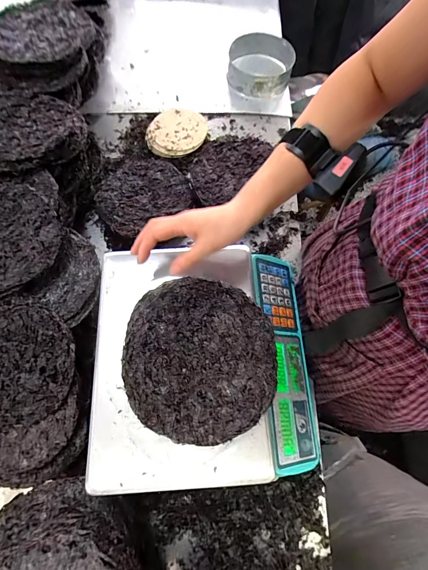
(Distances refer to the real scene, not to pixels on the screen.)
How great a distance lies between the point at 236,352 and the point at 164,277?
0.187 meters

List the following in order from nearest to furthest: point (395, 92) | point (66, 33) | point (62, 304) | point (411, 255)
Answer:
point (411, 255) → point (395, 92) → point (62, 304) → point (66, 33)

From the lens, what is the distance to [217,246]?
1.206 feet

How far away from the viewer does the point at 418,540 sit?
0.504m

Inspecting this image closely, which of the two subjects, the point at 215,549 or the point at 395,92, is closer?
the point at 395,92

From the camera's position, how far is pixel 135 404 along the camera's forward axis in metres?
0.367

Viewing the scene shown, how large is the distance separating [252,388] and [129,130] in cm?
72.3

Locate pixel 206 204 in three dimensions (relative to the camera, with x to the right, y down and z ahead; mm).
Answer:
(-16, -173, 643)

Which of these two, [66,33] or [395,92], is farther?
[66,33]

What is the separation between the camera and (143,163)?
27.05 inches

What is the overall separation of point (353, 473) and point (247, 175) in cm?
82.5

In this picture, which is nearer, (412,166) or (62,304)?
(412,166)

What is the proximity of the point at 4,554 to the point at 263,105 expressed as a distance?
101.1cm

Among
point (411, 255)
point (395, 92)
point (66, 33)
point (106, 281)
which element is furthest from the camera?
point (66, 33)

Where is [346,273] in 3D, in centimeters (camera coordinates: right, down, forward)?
(16.1, -1.4, 36.5)

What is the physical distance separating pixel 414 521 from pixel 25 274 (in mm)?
842

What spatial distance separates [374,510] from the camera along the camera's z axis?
2.110 feet

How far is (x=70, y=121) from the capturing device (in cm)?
61.0

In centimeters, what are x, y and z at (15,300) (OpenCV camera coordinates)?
(-33.4, 2.7, 50.6)

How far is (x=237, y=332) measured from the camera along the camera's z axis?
40.5 centimetres

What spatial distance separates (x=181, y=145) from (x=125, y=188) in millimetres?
195

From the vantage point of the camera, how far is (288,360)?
476mm

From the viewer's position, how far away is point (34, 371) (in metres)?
0.487
